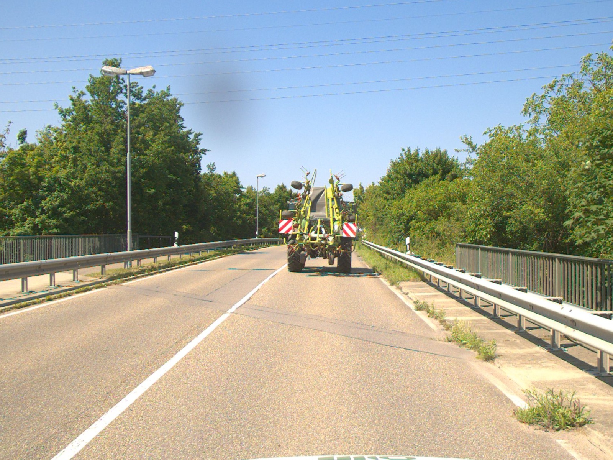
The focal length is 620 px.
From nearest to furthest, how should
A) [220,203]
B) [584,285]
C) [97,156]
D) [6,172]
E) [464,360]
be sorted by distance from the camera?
[464,360] → [584,285] → [6,172] → [97,156] → [220,203]

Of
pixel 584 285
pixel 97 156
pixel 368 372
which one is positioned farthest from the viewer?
pixel 97 156

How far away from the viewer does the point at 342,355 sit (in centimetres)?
760

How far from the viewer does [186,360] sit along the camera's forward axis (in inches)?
285

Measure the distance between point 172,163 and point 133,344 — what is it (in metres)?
35.0

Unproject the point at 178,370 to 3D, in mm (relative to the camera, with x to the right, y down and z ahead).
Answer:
(-1369, 1432, 6699)

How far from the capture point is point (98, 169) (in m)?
35.7

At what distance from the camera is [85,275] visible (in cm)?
1852

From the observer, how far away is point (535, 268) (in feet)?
36.1

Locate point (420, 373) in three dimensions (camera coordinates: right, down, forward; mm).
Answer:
(1218, 1467, 6585)

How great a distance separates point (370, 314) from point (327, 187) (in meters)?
9.01

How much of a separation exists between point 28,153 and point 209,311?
23.9 meters

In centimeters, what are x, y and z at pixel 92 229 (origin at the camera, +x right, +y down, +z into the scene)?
(-1084, -6, 3189)

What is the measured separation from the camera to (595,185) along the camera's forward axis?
8.19 m

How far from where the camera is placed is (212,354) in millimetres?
7607

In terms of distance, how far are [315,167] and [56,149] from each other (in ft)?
66.6

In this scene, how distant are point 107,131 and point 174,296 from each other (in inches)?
871

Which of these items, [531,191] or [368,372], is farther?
[531,191]

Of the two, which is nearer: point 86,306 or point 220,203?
point 86,306

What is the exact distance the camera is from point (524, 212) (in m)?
14.1

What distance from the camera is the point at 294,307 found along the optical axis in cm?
1236

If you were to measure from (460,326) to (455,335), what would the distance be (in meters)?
0.23

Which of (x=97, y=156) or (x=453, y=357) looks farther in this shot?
(x=97, y=156)
